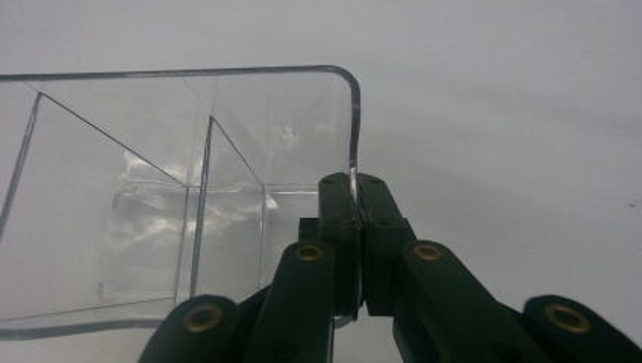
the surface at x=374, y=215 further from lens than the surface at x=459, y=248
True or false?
False.

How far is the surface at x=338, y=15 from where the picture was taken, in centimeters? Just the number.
20.5

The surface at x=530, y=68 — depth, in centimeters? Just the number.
18.3

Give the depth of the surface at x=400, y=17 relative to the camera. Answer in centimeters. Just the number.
20.0

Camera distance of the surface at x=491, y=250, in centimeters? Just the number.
16.3

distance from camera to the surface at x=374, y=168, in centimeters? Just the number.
17.9

